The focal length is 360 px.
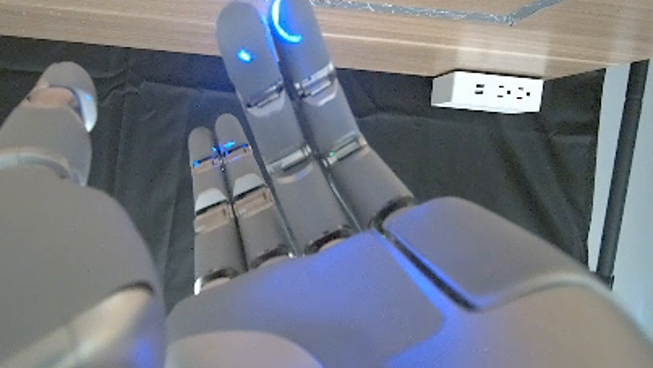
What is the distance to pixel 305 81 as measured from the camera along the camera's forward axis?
0.117 meters

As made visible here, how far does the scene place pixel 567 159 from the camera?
656 millimetres

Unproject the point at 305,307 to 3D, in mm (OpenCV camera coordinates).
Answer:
(-4, 21, 69)

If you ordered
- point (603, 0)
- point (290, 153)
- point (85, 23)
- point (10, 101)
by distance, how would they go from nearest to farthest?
point (290, 153)
point (603, 0)
point (85, 23)
point (10, 101)

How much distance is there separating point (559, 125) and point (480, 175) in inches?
5.28

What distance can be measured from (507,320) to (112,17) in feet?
1.603

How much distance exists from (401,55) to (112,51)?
44.9 cm

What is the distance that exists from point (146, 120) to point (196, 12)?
0.250 metres

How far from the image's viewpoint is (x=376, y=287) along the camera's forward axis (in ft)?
0.233

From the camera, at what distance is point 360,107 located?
62.8cm

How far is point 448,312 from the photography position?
2.60 inches

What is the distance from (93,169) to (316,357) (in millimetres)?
618

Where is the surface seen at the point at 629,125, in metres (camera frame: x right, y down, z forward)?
(0.423, -0.078, 0.605)

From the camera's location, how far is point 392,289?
7.0 centimetres

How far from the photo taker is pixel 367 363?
0.062 meters

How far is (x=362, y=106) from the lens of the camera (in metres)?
0.629

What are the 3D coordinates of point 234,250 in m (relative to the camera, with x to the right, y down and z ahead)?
(-0.032, 0.021, 0.120)

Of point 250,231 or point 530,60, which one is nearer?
point 250,231

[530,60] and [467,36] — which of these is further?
[530,60]

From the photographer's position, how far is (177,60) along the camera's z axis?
22.00 inches

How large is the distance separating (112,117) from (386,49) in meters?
0.435

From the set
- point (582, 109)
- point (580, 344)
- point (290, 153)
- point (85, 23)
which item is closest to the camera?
point (580, 344)

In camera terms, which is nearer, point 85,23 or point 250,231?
point 250,231
